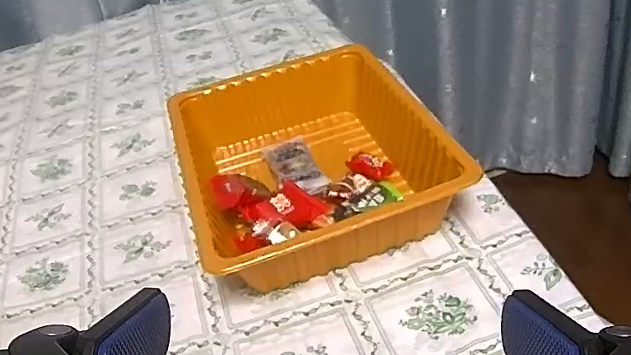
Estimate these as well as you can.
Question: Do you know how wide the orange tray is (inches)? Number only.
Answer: 8.4

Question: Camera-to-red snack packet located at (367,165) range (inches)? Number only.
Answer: 22.0

